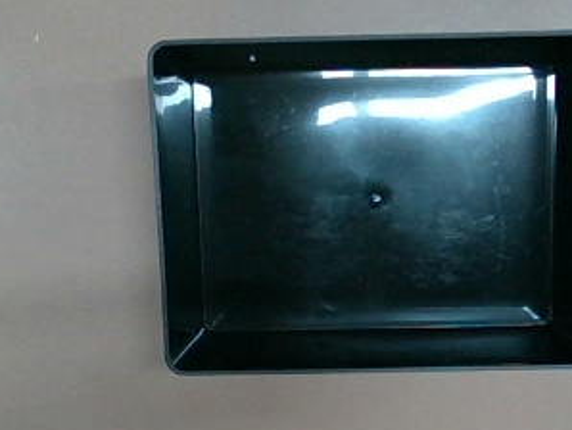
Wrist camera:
Could you check if the spot at (x=549, y=14) is closer to the camera than 1000 millimeters? Answer yes or no. Yes.
I want to know how far the spot at (x=444, y=342) is from the spot at (x=214, y=25). The segment joining the spot at (x=444, y=342) and the spot at (x=214, y=25) has a length of 324 millimeters.
What distance is the spot at (x=340, y=29) from the camera at? Measured from the camera, the spot at (x=340, y=29) is 625 millimeters away.
